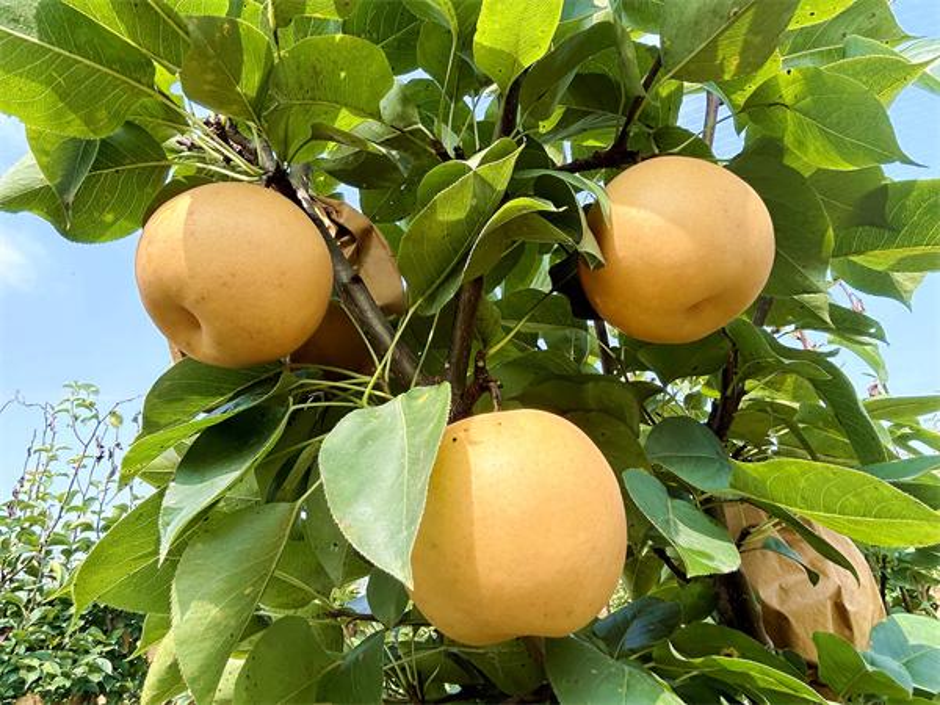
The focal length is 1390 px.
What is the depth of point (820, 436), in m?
0.903
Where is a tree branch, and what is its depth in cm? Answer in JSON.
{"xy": [472, 300], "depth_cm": 71.7}
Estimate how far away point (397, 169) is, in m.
0.823
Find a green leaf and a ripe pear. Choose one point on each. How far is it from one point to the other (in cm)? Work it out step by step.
Green leaf: pixel (384, 473), depth: about 58.7 cm
Ripe pear: pixel (519, 528), depth: about 60.3 cm
Difference in the image plane: about 6.3 cm
Depth difference = 60.3 - 58.7 = 1.6 cm
Distance = sqrt(difference in the image plane^2 + depth difference^2) = sqrt(6.3^2 + 1.6^2) = 6.5 cm
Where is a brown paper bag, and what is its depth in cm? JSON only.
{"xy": [798, 591], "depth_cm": 84.5}
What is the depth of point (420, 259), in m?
0.688
